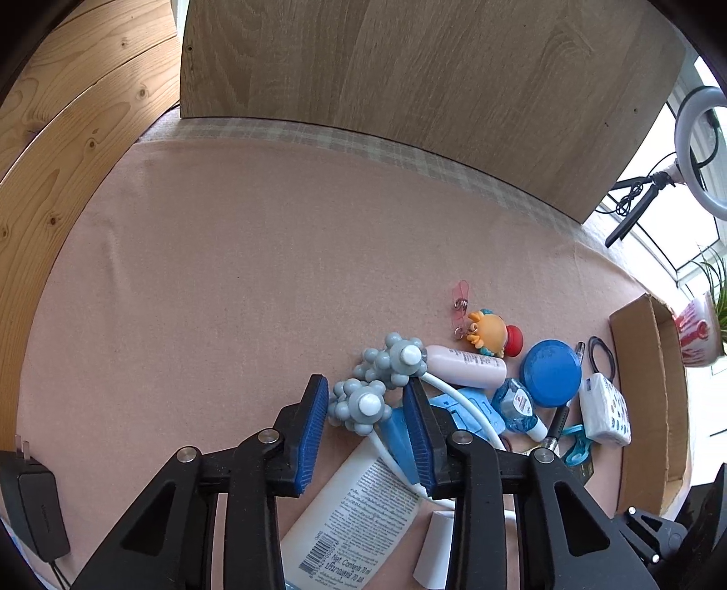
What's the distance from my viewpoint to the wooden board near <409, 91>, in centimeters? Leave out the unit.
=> 20.4
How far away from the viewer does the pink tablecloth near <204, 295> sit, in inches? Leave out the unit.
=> 5.6
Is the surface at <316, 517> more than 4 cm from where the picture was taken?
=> Yep.
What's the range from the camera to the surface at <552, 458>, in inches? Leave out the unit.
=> 2.4
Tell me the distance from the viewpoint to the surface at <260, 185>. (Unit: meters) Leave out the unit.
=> 0.184
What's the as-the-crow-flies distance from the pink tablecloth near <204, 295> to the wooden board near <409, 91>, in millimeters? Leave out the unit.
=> 248
